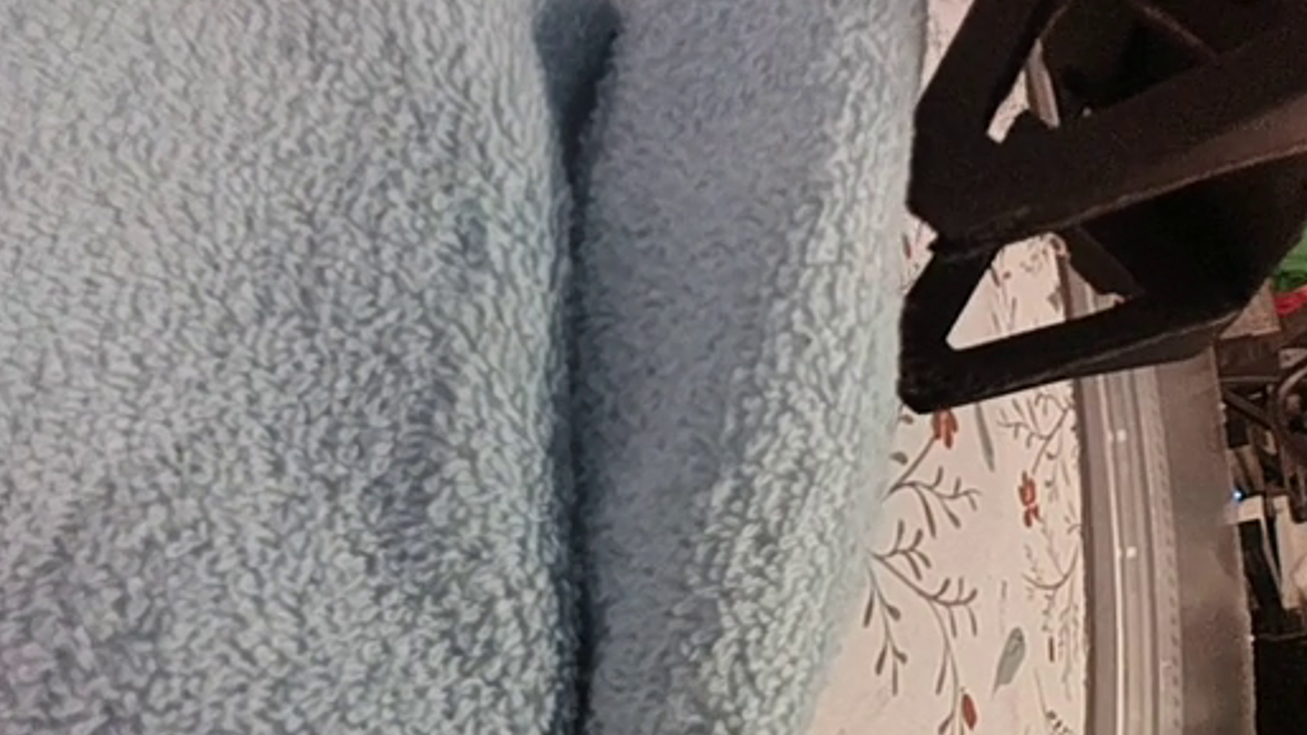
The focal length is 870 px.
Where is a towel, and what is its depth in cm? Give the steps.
Location: (746, 156)
Edges: (578, 410), (887, 432)
Span in the image = √((887 - 578)² + (432 - 410)²) = 310 px
Physical span ≈ 3.5 cm
Distance = focal length · physical span / span in the image = 870 · 3.5 / 310 = 9.8 cm
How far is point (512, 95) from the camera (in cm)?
10.4
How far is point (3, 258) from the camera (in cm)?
6.5
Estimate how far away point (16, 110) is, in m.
0.067
